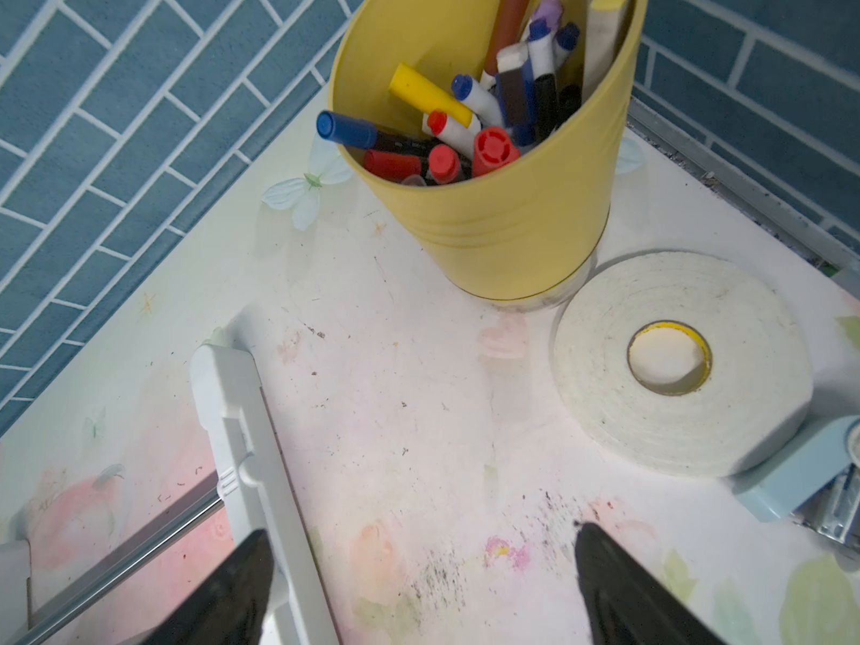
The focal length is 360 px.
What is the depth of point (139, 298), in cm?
45.8
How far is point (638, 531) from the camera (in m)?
0.204
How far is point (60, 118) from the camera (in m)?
0.335
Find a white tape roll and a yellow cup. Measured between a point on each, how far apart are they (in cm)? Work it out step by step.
White tape roll: at (719, 417), depth ≈ 19.7 cm
Yellow cup: at (508, 229), depth ≈ 14.3 cm
Offset across the image ≈ 15.2 cm
Depth offset = 19.7 - 14.3 = 5.4 cm
Total distance = sqrt(offset across the image^2 + depth offset^2) = sqrt(15.2^2 + 5.4^2) = 16.1 cm
